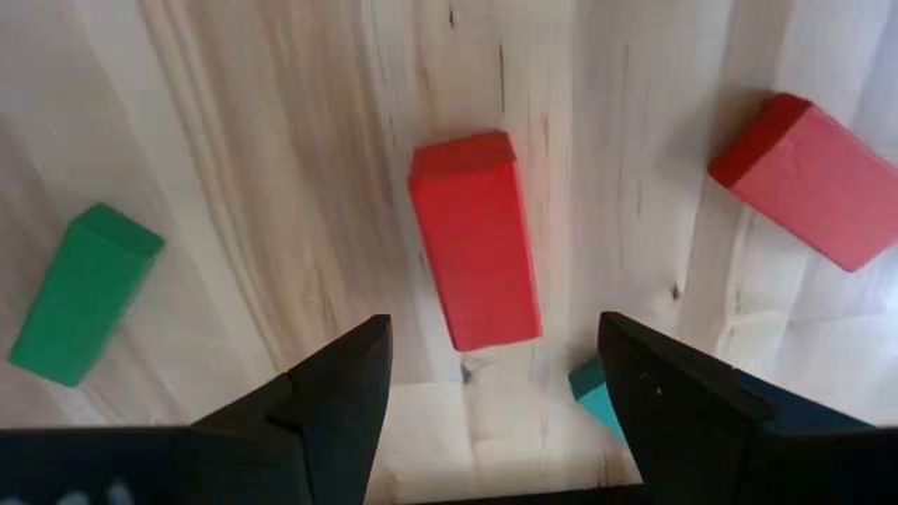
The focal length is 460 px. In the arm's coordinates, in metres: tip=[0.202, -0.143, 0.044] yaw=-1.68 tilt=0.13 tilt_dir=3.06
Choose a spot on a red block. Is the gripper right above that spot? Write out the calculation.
Red block: at (474, 240)
Going straight down, the gripper lands at: (493, 271)
Error right in the picture ≈ -0.005 m
Error up in the picture ≈ 0.010 m
Picture right, in the arm's axes = (cos(yaw), sin(yaw)) = (cos(-1.68), sin(-1.68)) = (-0.109, -0.994)
Picture up, in the arm's axes = (-sin(yaw), cos(yaw)) = (0.994, -0.109)
Move = error right × picture right + error up × picture up = -0.005 × (-0.109, -0.994) + 0.010 × (0.994, -0.109) = (0.010, 0.004) m
Goal = tip + move = (0.202, -0.143) + (0.010, 0.004) = (0.212, -0.139) m
Length of the move = √(0.010² + 0.004²) = 0.011 m
Lined up (within 0.02 m)? 0.011 < 0.02, so yes
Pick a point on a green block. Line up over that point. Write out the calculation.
Green block: at (84, 293)
Going straight down, the gripper lands at: (493, 271)
Error right in the picture ≈ -0.142 m
Error up in the picture ≈ -0.020 m
Picture right, in the arm's axes = (cos(yaw), sin(yaw)) = (cos(-1.68), sin(-1.68)) = (-0.109, -0.994)
Picture up, in the arm's axes = (-sin(yaw), cos(yaw)) = (0.994, -0.109)
Move = error right × picture right + error up × picture up = -0.142 × (-0.109, -0.994) + (-0.020) × (0.994, -0.109) = (-0.004, 0.143) m
Goal = tip + move = (0.202, -0.143) + (-0.004, 0.143) = (0.198, 0.000) m
Length of the move = √((-0.004)² + 0.143²) = 0.143 m
Lined up before the move (within 0.02 m)? 0.143 ≥ 0.02, so no
